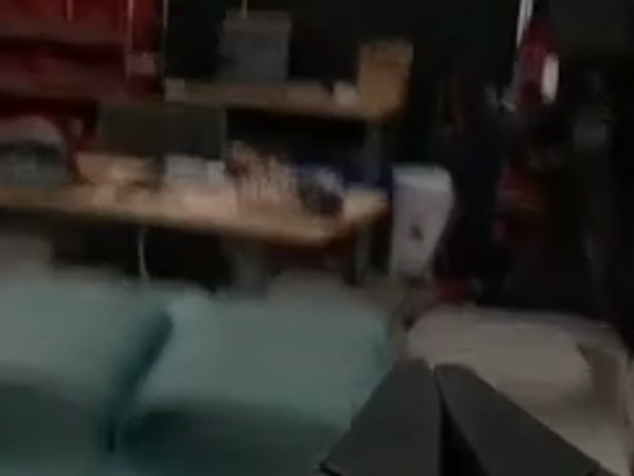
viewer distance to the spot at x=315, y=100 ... 5.02 metres
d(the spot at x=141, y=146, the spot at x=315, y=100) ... 1.86 metres
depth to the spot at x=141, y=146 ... 3.34 metres
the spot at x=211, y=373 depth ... 0.31 metres
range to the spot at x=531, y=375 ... 0.38 metres
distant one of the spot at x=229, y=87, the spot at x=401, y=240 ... The spot at x=229, y=87
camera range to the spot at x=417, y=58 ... 4.90 metres
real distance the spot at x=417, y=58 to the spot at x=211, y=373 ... 4.76 metres
